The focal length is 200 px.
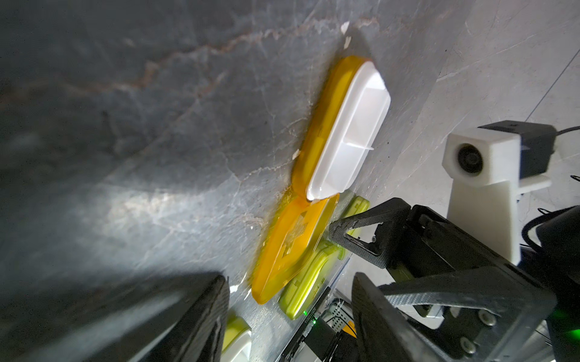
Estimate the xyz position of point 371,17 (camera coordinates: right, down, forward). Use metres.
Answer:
(0.039, -0.070, 0.097)

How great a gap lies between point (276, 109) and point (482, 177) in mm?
135

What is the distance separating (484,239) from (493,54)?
0.480 m

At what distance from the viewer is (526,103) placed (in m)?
0.404

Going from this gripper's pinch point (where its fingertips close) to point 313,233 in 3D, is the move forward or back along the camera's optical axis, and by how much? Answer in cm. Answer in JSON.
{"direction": "forward", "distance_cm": 6.2}

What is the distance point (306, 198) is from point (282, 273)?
0.068 metres

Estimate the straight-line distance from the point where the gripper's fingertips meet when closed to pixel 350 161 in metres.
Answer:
0.067

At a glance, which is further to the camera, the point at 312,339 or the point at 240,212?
the point at 312,339

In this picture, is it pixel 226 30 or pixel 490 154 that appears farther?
pixel 490 154

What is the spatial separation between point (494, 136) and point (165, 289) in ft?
0.594

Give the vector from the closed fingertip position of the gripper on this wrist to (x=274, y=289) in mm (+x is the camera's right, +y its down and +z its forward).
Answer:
(-10, 22, 39)

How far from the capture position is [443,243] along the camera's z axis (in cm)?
15.4

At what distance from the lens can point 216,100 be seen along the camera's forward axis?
0.052m

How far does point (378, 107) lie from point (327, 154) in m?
0.042

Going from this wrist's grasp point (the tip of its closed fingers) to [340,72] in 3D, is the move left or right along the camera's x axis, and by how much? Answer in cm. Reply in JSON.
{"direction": "right", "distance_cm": 2.2}

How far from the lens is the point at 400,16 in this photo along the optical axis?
0.125 meters

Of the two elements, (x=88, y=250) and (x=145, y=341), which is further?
(x=145, y=341)

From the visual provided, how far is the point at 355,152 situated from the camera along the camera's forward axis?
0.358 feet

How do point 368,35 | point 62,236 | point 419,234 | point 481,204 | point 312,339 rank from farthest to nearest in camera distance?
point 312,339
point 419,234
point 481,204
point 368,35
point 62,236

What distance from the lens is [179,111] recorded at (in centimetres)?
4.6

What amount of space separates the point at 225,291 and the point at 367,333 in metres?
0.057

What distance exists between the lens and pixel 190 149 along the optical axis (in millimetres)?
53

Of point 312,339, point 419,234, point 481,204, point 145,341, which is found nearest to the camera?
point 145,341

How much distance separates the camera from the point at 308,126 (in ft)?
0.314

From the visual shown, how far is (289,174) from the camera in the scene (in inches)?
3.98

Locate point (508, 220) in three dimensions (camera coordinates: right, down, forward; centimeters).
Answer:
(13.5, 2.7, 12.4)

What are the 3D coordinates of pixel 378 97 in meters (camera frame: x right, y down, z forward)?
(0.046, -0.037, 0.105)
